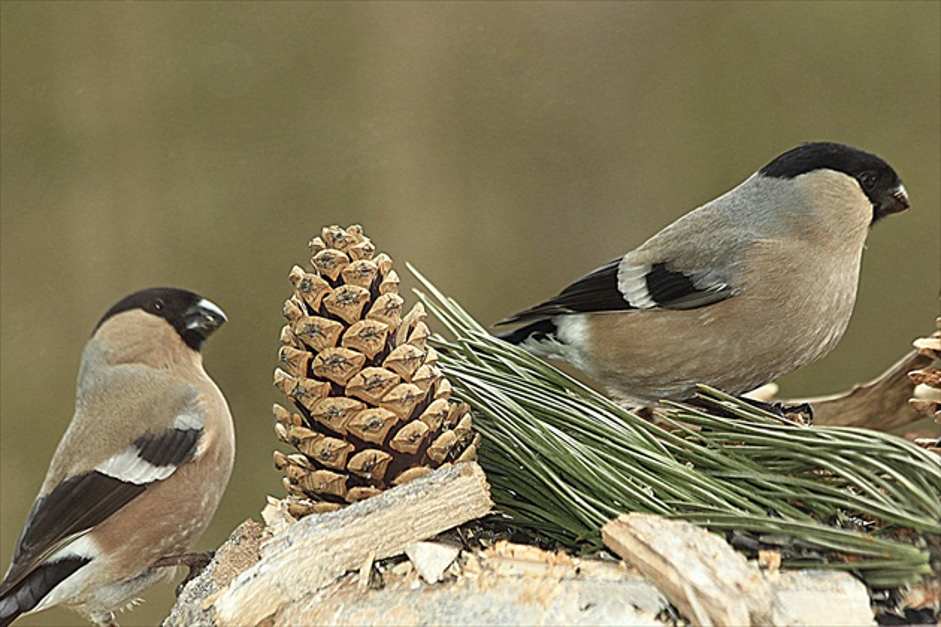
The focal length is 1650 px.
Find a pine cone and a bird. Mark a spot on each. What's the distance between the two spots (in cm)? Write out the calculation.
Pine cone: pixel (359, 381), depth ≈ 44.9 cm
Bird: pixel (726, 282), depth ≈ 55.9 cm
Offset in the image plane ≈ 12.1 cm
Depth offset = 55.9 − 44.9 = 11.0 cm
Distance = √(offset in the image plane² + depth offset²) = √(12.1² + 11.0²) = 16.4 cm
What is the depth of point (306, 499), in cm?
46.6
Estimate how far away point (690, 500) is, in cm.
43.7
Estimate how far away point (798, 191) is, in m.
0.57
